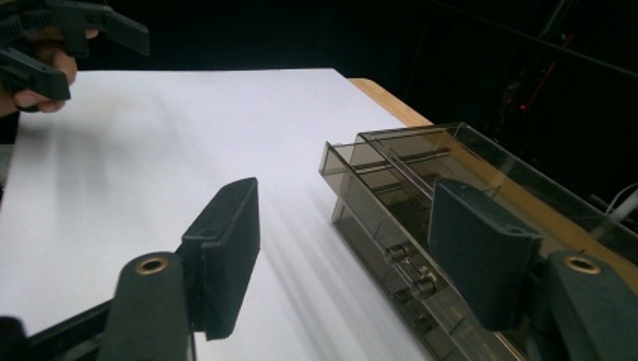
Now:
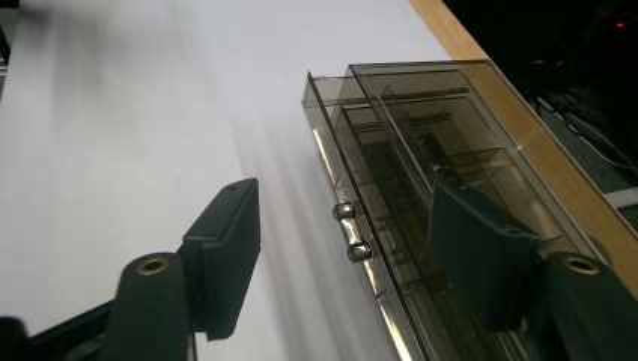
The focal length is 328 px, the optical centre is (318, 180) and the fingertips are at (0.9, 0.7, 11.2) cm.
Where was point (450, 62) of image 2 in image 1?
[433, 126]
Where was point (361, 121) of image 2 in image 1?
[376, 184]
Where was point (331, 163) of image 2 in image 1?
[364, 216]
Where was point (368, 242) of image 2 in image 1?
[429, 277]
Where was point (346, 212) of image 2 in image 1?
[400, 253]
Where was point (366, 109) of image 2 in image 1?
[377, 172]
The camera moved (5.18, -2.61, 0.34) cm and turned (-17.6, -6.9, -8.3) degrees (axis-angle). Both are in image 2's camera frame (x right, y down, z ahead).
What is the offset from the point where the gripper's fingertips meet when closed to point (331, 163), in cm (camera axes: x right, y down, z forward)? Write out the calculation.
In image 1: (364, 216)
Lens distortion: small
Corrected for the turn = (364, 216) rotated by (17.6, 6.9, 8.3) degrees = (408, 124)
Parallax in x = 408 − 331 = 77 px
Pixels from centre = 408 − 318 = 90 px
Depth = (focal length × move right − pixels from centre × move ahead) / parallax = (328 × 5.18 − 90 × 0.34) / 77 = (1699.04 − 30.6) / 77 = 1668.44 / 77 = 21.7 cm
Right of the camera = (x − centre x) × depth / focal length = (331 − 318) × 21.7 / 328 = 0.9 cm
Down from the camera = (y − centre y) × depth / focal length = (163 − 180) × 21.7 / 328 = -1.1 cm
Offset = (right, down, depth) − fingertips = (0.9, -1.1, 21.7) − (0.9, 0.7, 11.2) = (0.0, -1.8, 10.5) cm
Would the fingertips close on that exact spot? no
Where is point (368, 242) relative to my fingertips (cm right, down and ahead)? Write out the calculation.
In image 1: (429, 277)
Lens distortion: small
Corrected for the turn = (429, 277) rotated by (17.6, 6.9, 8.3) degrees = (460, 193)
Parallax in x = 460 − 368 = 92 px
Pixels from centre = 460 − 318 = 142 px
Depth = (focal length × move right − pixels from centre × move ahead) / parallax = (328 × 5.18 − 142 × 0.34) / 92 = (1699.04 − 48.28) / 92 = 1650.76 / 92 = 17.9 cm
Right of the camera = (x − centre x) × depth / focal length = (368 − 318) × 17.9 / 328 = 2.7 cm
Down from the camera = (y − centre y) × depth / focal length = (242 − 180) × 17.9 / 328 = 3.4 cm
Offset = (right, down, depth) − fingertips = (2.7, 3.4, 17.9) − (0.9, 0.7, 11.2) = (1.8, 2.7, 6.7) cm
Would the fingertips close on that exact spot? no
